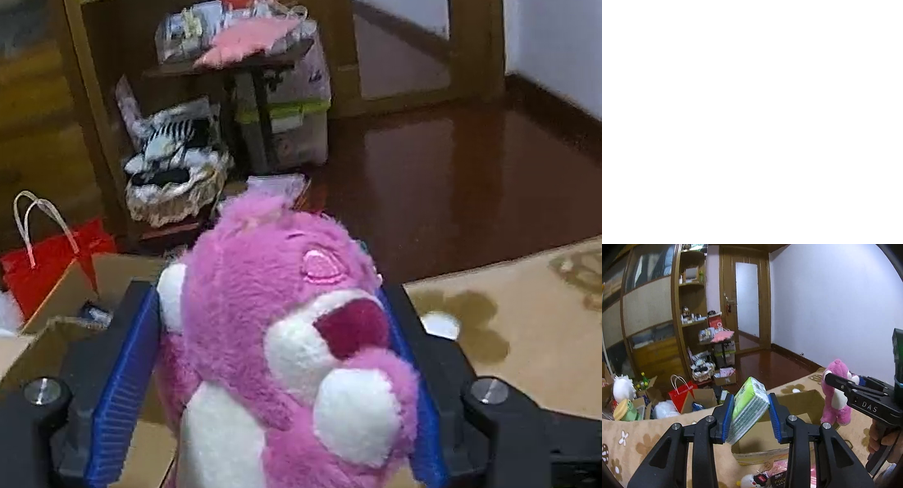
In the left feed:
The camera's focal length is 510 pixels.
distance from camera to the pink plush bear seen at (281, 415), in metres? Roughly 0.093 m
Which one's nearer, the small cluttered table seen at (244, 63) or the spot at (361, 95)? The small cluttered table seen at (244, 63)
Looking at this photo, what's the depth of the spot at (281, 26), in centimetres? Roughly 106.0 cm
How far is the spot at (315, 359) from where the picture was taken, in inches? Roughly 3.6 in
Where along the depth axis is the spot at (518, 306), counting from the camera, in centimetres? Roughly 40.1 cm
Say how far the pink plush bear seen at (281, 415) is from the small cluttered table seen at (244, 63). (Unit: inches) Roughly 44.4 in
